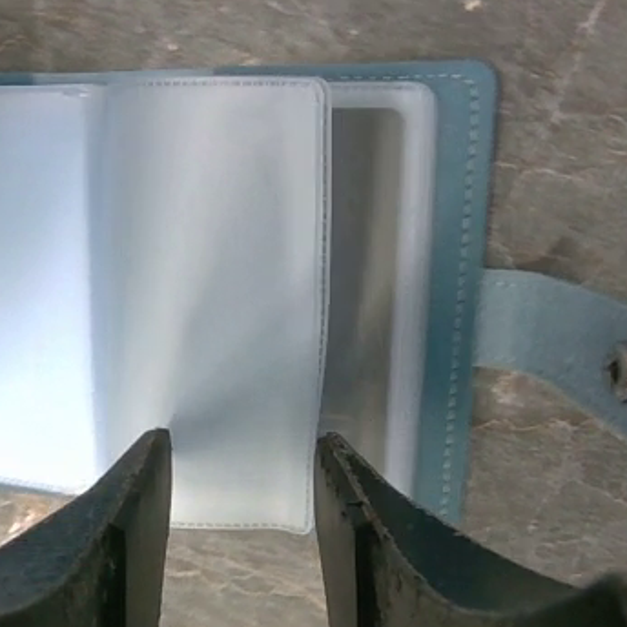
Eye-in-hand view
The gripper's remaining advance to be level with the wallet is 36 mm.
